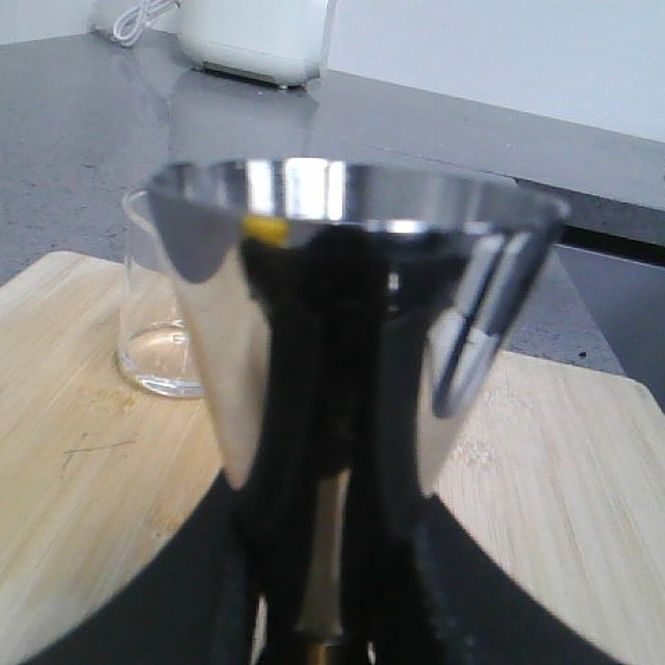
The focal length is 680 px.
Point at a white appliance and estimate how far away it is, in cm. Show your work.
Position in the image: (266, 40)
Edge pixels: (179, 43), (327, 43)
Span in the image = 327 - 179 = 148 px
Actual span ≈ 21.0 cm
Depth = focal length × actual span / span in the image = 680 × 21.0 / 148 = 96.5 cm
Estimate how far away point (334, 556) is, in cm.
7.7
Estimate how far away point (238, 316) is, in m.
0.067
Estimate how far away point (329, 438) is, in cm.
6.9
